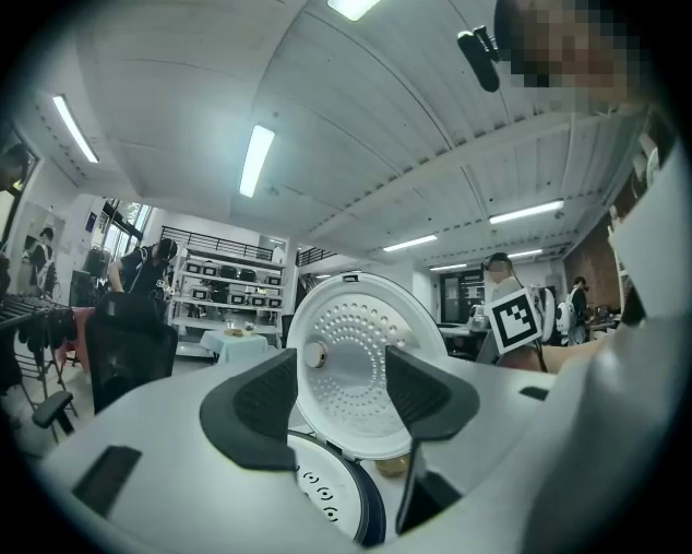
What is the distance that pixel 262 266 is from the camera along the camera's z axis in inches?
119.58

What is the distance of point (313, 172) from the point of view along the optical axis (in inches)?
76.13

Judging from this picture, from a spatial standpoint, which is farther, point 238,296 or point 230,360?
point 238,296

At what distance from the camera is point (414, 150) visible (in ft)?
4.876

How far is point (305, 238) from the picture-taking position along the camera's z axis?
380.7 centimetres

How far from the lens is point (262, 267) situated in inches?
122.75

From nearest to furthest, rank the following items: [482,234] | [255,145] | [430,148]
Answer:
[255,145] → [430,148] → [482,234]

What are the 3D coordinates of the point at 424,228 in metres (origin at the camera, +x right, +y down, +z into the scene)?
(1.708, -1.038, 3.306)

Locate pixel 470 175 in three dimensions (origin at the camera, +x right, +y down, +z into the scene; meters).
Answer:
(1.683, -1.337, 1.659)

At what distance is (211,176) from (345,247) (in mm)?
3507

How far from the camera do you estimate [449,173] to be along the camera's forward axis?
1.707 meters

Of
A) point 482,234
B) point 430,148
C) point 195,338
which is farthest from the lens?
point 482,234

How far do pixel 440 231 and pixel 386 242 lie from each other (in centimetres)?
136.2

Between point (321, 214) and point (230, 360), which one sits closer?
point (230, 360)

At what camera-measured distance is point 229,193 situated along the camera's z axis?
2160 millimetres

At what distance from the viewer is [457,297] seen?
515.1 cm

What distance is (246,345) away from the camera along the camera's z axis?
1763 millimetres

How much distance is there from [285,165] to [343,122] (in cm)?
95.5

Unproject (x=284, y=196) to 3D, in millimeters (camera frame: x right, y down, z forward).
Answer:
(-1028, -1345, 2457)

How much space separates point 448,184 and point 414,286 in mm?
3484

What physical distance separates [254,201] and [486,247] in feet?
19.120

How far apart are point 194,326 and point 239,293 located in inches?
37.58

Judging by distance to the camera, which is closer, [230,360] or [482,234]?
[230,360]
